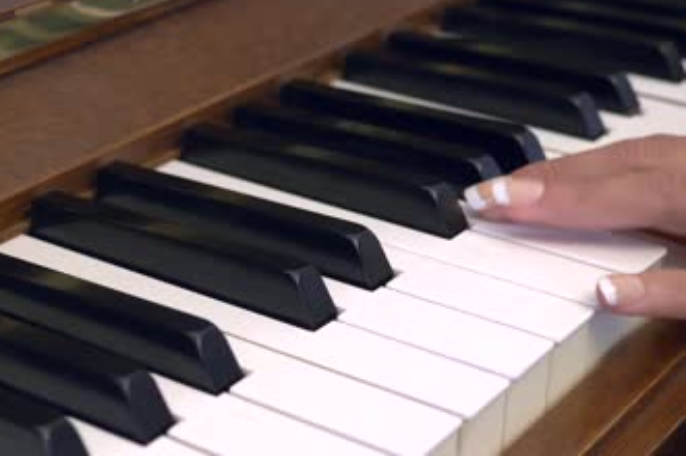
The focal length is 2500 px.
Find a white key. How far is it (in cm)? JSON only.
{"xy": [475, 262], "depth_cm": 68.3}
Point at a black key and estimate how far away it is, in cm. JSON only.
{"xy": [15, 355], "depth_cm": 61.9}
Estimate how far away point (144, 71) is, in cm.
74.9
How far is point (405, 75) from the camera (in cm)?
81.1
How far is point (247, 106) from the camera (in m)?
0.776
